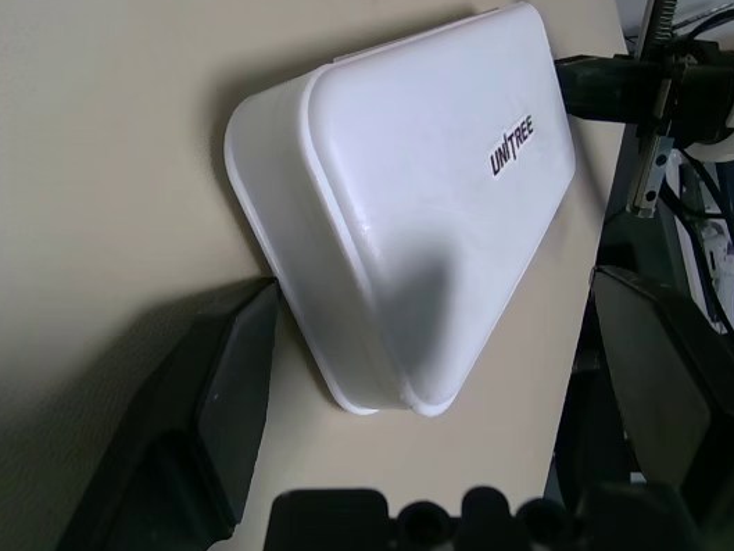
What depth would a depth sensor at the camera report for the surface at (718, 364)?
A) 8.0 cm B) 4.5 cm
A
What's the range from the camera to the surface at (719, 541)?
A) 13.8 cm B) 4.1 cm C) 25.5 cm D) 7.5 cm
D
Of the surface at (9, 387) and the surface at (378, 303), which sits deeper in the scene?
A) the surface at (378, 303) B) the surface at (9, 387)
A
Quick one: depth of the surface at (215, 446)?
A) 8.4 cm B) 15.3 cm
A
